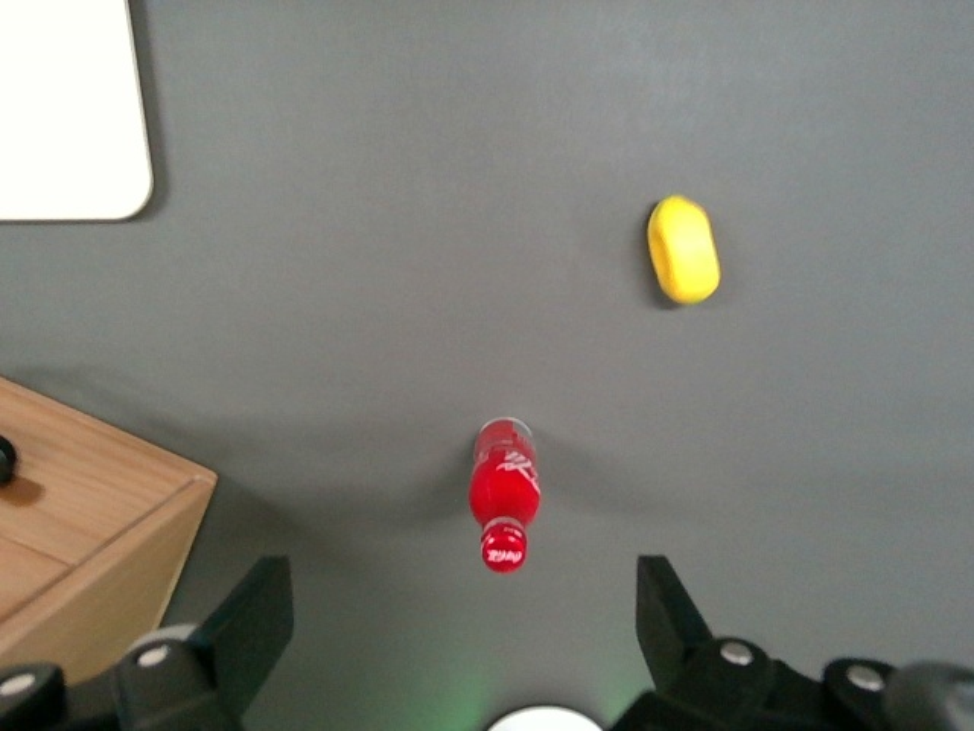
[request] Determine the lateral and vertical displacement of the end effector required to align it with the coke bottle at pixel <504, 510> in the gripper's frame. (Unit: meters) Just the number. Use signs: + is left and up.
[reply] (-0.016, -0.075)
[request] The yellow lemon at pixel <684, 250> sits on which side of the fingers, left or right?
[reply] right
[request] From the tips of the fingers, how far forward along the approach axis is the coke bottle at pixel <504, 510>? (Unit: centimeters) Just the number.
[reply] 23.4
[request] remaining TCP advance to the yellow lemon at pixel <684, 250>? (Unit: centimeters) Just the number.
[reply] 30.8
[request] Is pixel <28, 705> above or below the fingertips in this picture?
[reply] below
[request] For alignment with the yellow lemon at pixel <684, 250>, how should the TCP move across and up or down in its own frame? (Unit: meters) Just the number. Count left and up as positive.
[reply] (-0.153, 0.103)
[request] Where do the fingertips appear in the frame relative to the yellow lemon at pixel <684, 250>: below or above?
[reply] below
